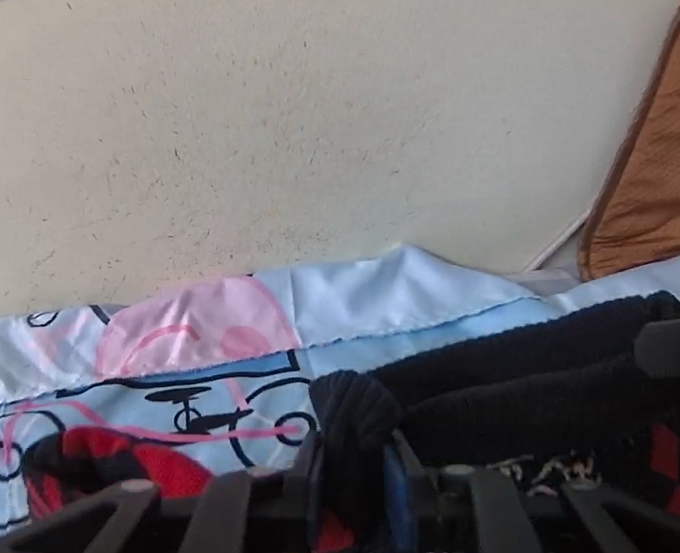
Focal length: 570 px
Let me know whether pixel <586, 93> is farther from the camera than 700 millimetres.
no
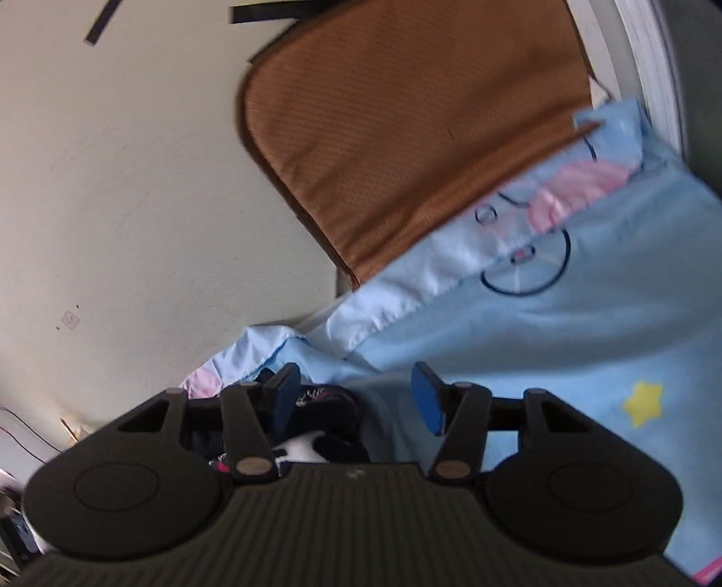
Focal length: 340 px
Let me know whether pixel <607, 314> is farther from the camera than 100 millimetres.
yes
